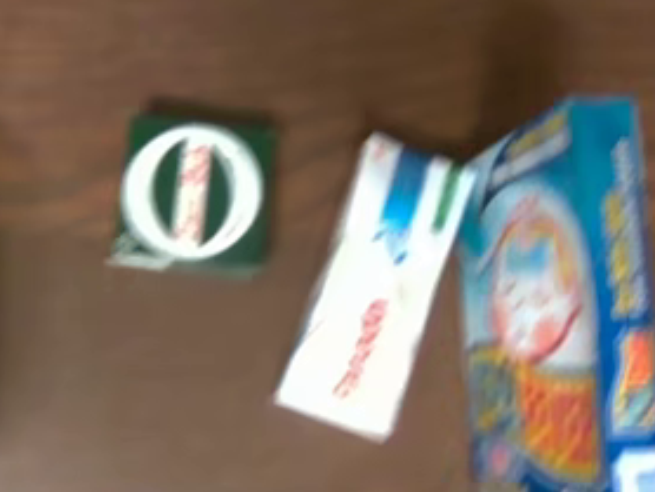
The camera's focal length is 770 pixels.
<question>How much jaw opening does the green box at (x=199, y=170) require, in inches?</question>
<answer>About 2.5 in across.</answer>
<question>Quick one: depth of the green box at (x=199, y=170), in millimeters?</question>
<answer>Somewhere near 325 mm.</answer>
